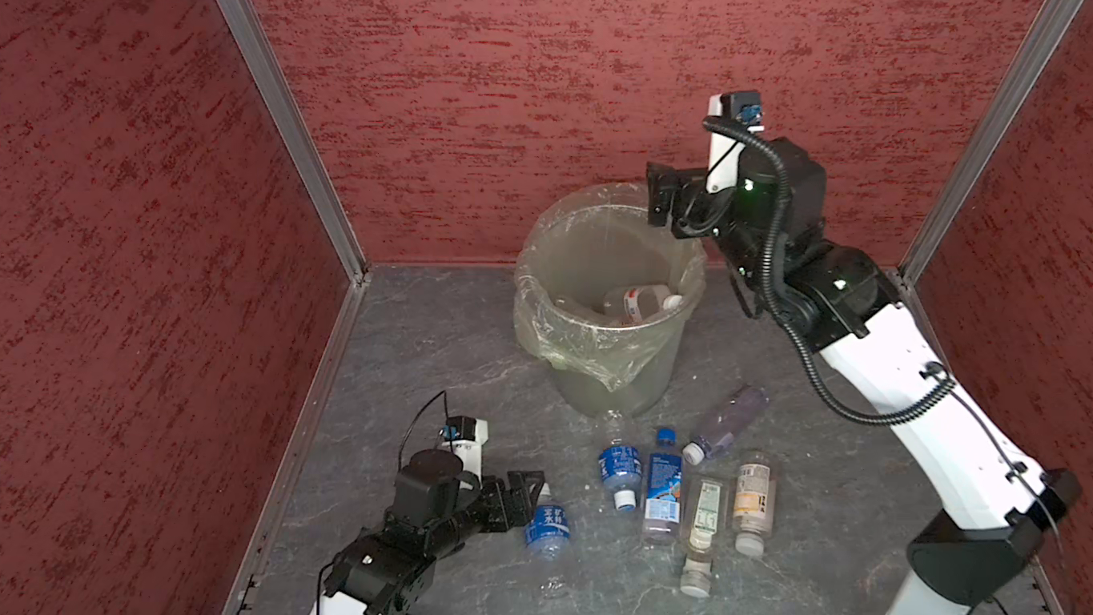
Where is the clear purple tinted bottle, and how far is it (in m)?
(749, 403), 1.015 m
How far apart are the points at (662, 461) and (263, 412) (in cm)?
66.1
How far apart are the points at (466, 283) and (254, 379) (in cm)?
43.4
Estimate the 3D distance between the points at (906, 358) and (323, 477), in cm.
87.4
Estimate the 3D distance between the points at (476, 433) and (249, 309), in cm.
46.2
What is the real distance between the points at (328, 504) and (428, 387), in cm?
24.5
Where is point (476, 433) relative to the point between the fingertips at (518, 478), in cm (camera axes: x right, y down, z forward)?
-4.3, -7.7, -7.5
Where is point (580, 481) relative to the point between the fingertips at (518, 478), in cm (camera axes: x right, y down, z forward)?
8.1, 3.7, 12.0
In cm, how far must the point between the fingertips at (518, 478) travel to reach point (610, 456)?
15.5
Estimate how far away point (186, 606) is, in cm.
79.1
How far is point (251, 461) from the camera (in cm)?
92.9
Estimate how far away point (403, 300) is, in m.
1.19
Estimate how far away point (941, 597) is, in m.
0.51
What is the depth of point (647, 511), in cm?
84.1
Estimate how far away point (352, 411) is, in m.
1.03
